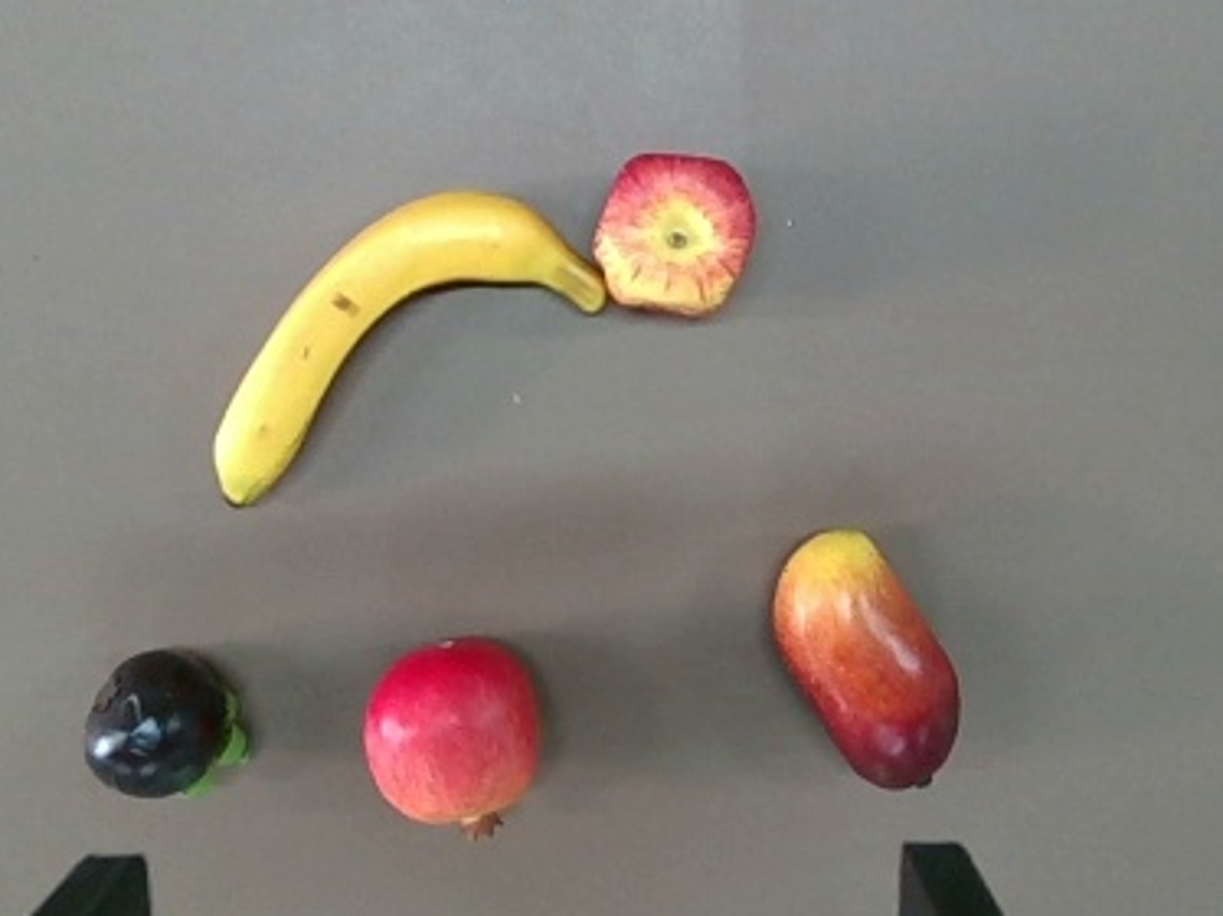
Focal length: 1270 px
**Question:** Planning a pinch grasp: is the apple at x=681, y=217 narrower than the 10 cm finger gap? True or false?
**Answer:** True

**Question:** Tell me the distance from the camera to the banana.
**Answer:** 52.1 cm

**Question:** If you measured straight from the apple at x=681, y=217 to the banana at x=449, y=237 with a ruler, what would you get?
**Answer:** 9.6 cm

